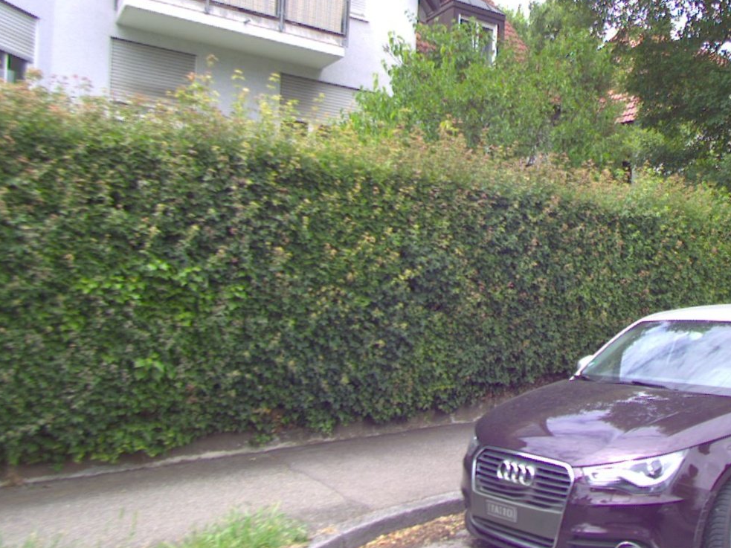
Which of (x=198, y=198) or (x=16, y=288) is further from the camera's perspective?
(x=198, y=198)

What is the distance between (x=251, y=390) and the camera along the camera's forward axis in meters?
5.96

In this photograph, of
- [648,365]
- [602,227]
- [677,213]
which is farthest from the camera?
[677,213]

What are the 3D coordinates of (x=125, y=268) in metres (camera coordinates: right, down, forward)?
(-1.61, -0.04, 5.37)

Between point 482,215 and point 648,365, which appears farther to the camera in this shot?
point 482,215

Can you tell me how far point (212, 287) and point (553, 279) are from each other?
3.55 meters

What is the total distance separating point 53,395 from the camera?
5252 mm

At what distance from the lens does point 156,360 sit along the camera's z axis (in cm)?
546

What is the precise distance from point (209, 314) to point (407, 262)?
70.3 inches

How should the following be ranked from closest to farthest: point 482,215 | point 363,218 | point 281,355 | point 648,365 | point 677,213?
point 648,365 < point 281,355 < point 363,218 < point 482,215 < point 677,213

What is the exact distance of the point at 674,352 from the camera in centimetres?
444

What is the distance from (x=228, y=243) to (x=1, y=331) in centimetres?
153

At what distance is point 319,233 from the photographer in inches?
241

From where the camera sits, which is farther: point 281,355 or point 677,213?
point 677,213

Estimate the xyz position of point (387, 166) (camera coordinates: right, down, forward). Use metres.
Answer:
(0.20, -0.91, 6.54)

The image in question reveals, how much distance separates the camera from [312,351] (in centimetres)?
618

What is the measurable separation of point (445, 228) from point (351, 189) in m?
1.00

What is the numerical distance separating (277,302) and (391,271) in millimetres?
1085

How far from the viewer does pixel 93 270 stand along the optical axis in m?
5.27

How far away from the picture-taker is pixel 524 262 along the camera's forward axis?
23.7ft

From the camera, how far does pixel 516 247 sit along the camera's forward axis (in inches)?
286

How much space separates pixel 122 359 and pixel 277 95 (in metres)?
2.23

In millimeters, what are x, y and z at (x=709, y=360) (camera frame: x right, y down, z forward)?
(2524, 620, 5121)
